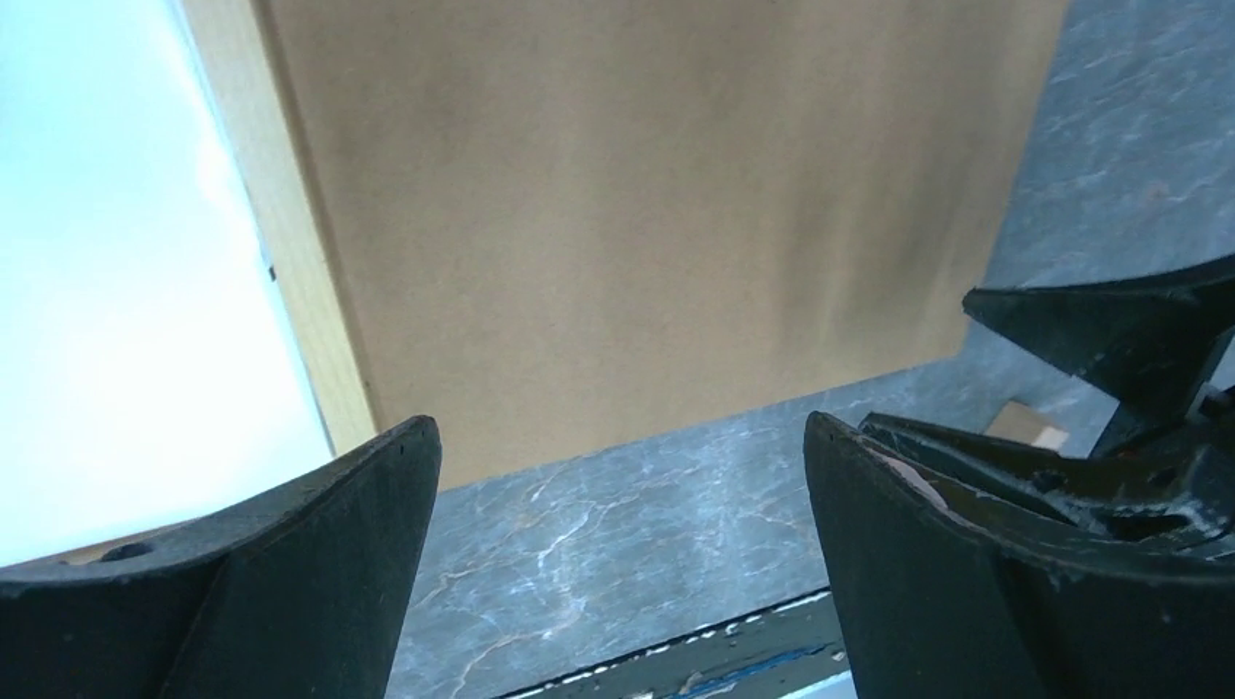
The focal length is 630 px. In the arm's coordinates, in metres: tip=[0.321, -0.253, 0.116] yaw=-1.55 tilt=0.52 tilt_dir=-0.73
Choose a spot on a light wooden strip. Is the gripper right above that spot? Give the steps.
Light wooden strip: at (233, 44)
Spot straight below the gripper: (518, 273)
Offset right in the image ~ -0.073 m
Offset up in the image ~ 0.080 m
Image right, in the arm's axes = (cos(yaw), sin(yaw)) = (cos(-1.55), sin(-1.55)) = (0.021, -1.000)
Image up, in the arm's axes = (-sin(yaw), cos(yaw)) = (1.000, 0.021)
Move = offset right * image right + offset up * image up = -0.073 * (0.021, -1.000) + 0.080 * (1.000, 0.021) = (0.078, 0.075) m
Target = tip + move = (0.321, -0.253) + (0.078, 0.075) = (0.399, -0.178) m
Distance to move = sqrt(0.078**2 + 0.075**2) = 0.108 m
Lined up (within 0.02 m)? 0.108 >= 0.02, so no
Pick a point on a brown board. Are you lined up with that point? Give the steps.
Brown board: at (661, 195)
Spot straight below the gripper: (518, 273)
Offset right in the image ~ 0.057 m
Offset up in the image ~ 0.023 m
Image right, in the arm's axes = (cos(yaw), sin(yaw)) = (cos(-1.55), sin(-1.55)) = (0.021, -1.000)
Image up, in the arm's axes = (-sin(yaw), cos(yaw)) = (1.000, 0.021)
Move = offset right * image right + offset up * image up = 0.057 * (0.021, -1.000) + 0.023 * (1.000, 0.021) = (0.024, -0.057) m
Target = tip + move = (0.321, -0.253) + (0.024, -0.057) = (0.345, -0.310) m
Distance to move = sqrt(0.024**2 + (-0.057)**2) = 0.062 m
Lined up (within 0.02 m)? 0.062 >= 0.02, so no
